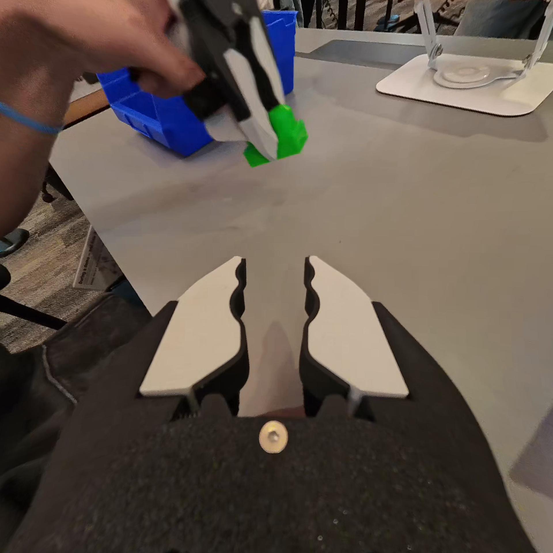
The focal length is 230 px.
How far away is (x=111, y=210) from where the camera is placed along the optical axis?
335 mm

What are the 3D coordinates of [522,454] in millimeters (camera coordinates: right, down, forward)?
(143, 104, 135)

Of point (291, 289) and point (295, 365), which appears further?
point (291, 289)

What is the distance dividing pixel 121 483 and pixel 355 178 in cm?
32.2

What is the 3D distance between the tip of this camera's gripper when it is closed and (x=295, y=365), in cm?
9.0

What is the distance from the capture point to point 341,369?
2.64 inches

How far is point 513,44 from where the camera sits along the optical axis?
0.41 meters

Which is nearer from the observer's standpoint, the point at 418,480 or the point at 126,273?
the point at 418,480

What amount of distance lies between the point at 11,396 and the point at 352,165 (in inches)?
18.45

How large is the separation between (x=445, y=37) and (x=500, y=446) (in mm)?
715

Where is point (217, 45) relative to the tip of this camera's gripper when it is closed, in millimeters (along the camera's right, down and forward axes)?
(-39, -147, 14)

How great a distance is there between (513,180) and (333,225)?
7.70 inches

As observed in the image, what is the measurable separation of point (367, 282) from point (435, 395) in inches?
6.19

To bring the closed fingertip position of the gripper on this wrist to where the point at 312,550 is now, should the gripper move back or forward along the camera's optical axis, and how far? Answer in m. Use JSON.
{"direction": "back", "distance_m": 0.107}

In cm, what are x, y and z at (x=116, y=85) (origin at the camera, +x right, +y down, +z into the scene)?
(-28.7, -34.2, 41.6)

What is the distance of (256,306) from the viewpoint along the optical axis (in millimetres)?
216

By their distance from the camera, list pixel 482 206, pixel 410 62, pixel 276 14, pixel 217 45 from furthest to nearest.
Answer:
pixel 410 62
pixel 276 14
pixel 482 206
pixel 217 45

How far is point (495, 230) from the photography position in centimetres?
21.9

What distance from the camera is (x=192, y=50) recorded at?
155 millimetres

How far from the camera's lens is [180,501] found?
0.134 ft

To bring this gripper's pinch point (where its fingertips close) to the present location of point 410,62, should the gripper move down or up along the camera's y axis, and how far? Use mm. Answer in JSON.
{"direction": "up", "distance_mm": 390}

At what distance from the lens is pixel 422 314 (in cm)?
18.8

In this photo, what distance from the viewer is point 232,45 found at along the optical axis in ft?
0.56

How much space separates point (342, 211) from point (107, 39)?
0.767 ft

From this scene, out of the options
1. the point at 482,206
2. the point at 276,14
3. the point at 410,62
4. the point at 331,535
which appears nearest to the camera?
the point at 331,535

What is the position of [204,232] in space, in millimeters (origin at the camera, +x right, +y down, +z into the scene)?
(-87, -53, 281)

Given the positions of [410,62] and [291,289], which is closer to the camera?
[291,289]
